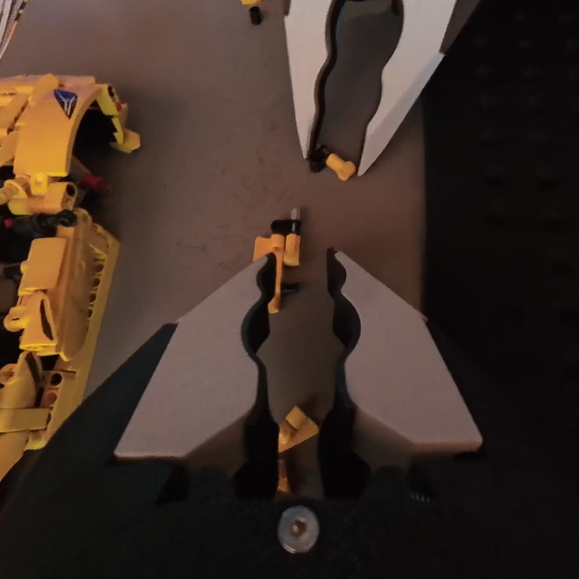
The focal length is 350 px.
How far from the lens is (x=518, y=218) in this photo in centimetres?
15.2

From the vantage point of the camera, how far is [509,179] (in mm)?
159

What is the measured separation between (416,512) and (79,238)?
0.170 m

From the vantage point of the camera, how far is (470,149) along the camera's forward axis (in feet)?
0.549

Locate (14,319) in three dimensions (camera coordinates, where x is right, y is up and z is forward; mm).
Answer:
(-107, -12, 141)

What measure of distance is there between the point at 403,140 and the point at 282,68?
9.5 cm

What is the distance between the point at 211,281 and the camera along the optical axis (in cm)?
18.2

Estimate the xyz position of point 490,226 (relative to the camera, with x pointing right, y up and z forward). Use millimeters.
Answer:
(91, 29, 153)

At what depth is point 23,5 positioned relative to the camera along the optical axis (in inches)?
10.75

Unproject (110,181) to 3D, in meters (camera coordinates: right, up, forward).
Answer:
(-0.105, 0.064, 0.210)

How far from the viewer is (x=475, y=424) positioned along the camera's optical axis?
6.7 centimetres

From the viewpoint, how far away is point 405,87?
0.156 m

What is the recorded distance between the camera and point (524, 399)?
5.07 inches

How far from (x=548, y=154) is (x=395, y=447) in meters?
0.170

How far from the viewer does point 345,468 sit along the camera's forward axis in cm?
14.7

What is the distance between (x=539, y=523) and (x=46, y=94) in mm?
238
